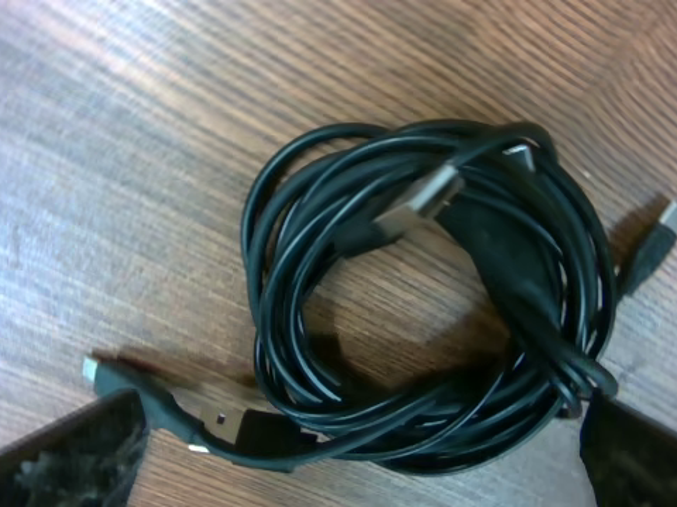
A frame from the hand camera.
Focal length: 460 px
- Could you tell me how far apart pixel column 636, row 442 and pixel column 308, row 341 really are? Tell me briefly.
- ~79 mm
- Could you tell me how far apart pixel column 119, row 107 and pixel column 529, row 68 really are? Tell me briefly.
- ~101 mm
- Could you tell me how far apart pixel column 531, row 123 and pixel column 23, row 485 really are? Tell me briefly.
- ~121 mm
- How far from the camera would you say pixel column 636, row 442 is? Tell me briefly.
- It's 73 mm away.
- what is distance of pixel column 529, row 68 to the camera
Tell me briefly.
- Looks like 110 mm.
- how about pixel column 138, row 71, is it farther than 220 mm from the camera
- No
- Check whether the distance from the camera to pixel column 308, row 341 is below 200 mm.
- Yes
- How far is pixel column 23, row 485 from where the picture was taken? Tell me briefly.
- Maybe 65 mm.
